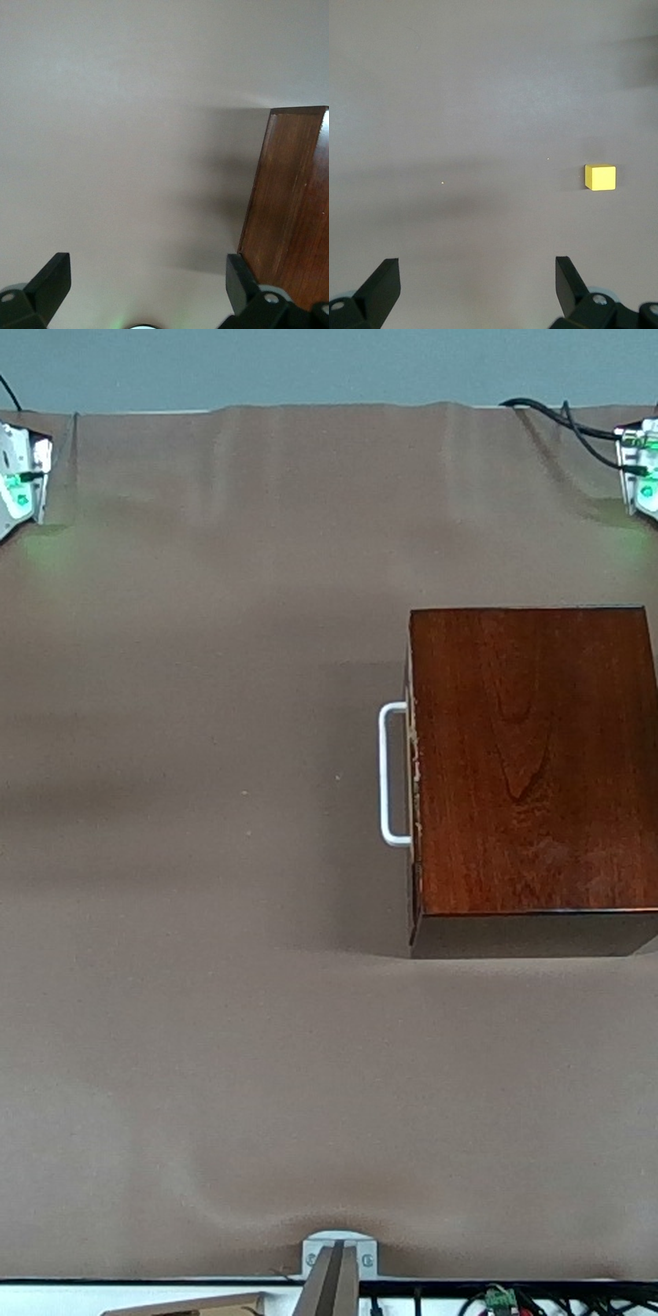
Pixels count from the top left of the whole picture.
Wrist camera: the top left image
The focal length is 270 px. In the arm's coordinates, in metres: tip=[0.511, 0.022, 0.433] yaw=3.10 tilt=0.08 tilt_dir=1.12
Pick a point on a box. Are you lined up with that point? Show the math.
Box: at (317, 219)
Where the gripper would land: (166, 164)
Gap right in the picture ≈ 0.229 m
Gap up in the picture ≈ -0.057 m
Picture right, in the arm's axes = (cos(yaw), sin(yaw)) = (cos(3.10), sin(3.10)) = (-0.999, 0.042)
Picture up, in the arm's axes = (-sin(yaw), cos(yaw)) = (-0.042, -0.999)
Move = gap right × picture right + gap up × picture up = 0.229 × (-0.999, 0.042) + (-0.057) × (-0.042, -0.999) = (-0.226, 0.067) m
Target = tip + move = (0.511, 0.022) + (-0.226, 0.067) = (0.285, 0.089) m
Length of the move = √((-0.226)² + 0.067²) = 0.236 m
Lined up (within 0.02 m)? 0.236 ≥ 0.02, so no
